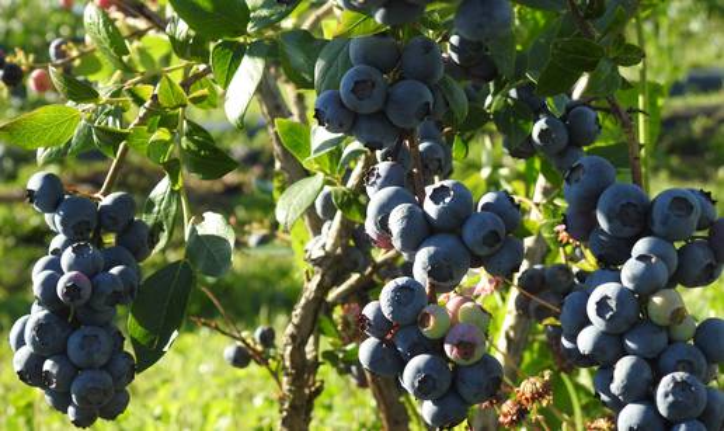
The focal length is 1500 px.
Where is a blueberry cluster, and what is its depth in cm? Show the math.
Position in the image: (385, 91)
Endpoints: (327, 129), (441, 54)
Size in the image = √((441 − 327)² + (129 − 54)²) = 136 px
Physical size ≈ 3.9 cm
Depth = focal length × physical size ÷ size in the image = 1500 × 3.9 ÷ 136 = 43.0 cm
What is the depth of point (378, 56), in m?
0.434
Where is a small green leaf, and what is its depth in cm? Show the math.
Position in the image: (159, 312)
Endpoints: (136, 371), (180, 261)
Size in the image = √((180 − 136)² + (371 − 261)²) = 118 px
Physical size ≈ 3.9 cm
Depth = focal length × physical size ÷ size in the image = 1500 × 3.9 ÷ 118 = 49.6 cm
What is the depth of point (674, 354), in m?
0.424
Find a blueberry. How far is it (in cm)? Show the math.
Position in the image: (441, 263)
Endpoints: (427, 285), (456, 236)
Size in the image = √((456 − 427)² + (285 − 236)²) = 57 px
Physical size ≈ 1.6 cm
Depth = focal length × physical size ÷ size in the image = 1500 × 1.6 ÷ 57 = 42.1 cm
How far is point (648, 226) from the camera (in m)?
0.426
